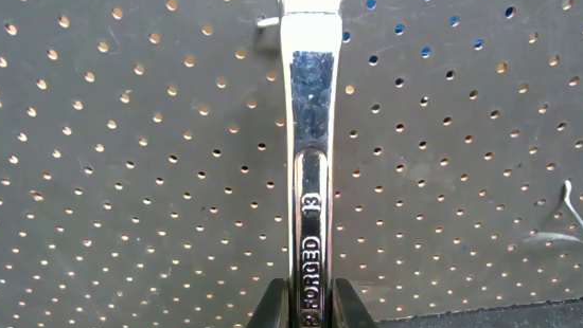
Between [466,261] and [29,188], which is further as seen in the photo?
[466,261]

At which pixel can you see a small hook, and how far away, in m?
(268, 22), 0.162 m

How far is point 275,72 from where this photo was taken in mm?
175

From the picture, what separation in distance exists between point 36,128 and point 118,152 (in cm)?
4.3

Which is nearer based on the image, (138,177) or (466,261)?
(138,177)

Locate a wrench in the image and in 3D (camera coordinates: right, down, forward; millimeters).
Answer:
[312, 142], at (5, -5, 76)

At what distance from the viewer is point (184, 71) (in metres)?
0.174

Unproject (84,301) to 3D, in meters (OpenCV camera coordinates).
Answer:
(-0.158, 0.105, 0.262)

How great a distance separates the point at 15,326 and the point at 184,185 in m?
0.210

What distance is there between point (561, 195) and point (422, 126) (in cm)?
10.8

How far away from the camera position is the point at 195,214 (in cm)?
21.9

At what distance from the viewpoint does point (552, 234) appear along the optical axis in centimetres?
22.5

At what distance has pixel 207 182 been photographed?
0.207 metres

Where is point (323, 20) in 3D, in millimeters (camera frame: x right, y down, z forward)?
(7, -32, 77)

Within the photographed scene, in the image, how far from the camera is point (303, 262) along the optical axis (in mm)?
81

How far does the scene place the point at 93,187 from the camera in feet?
0.688

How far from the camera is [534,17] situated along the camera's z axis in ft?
0.523

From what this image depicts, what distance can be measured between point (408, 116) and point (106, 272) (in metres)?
0.230

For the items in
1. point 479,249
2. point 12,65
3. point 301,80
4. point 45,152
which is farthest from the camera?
point 479,249
